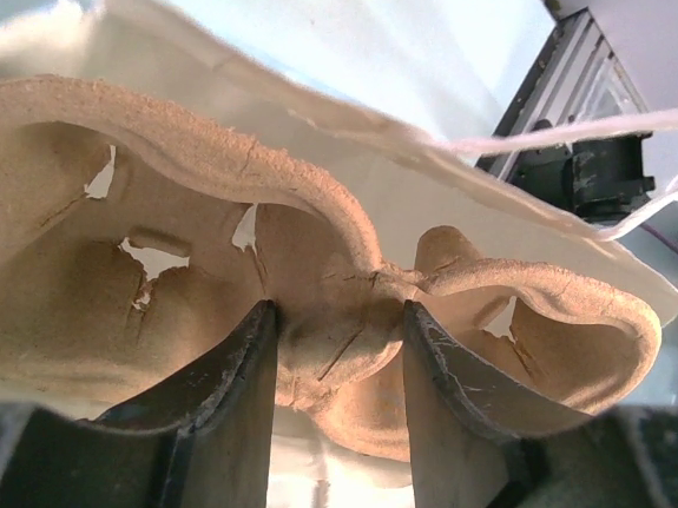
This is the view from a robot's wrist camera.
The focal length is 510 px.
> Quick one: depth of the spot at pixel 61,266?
5.3 inches
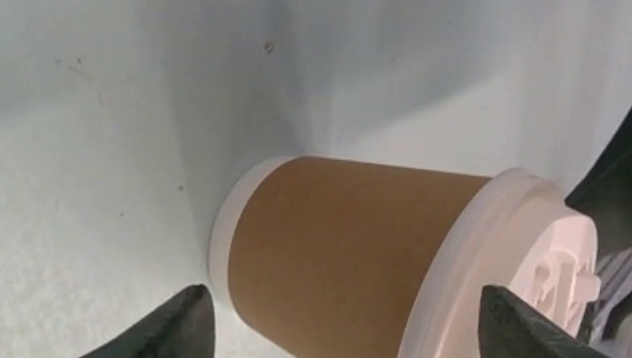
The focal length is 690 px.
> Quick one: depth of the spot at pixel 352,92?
10.9 inches
